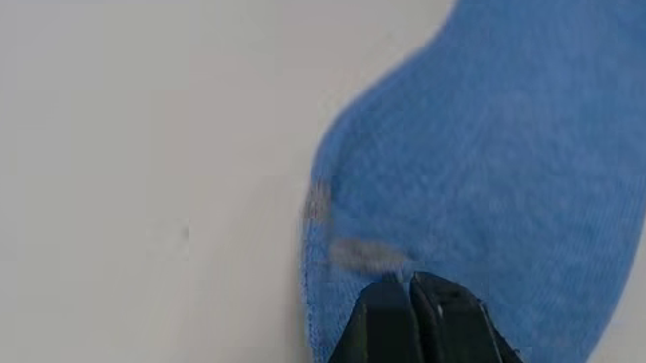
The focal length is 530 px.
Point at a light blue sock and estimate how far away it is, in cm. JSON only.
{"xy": [492, 166], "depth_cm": 12.7}
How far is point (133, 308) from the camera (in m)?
0.111
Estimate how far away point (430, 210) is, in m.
0.119
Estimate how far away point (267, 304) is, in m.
0.108
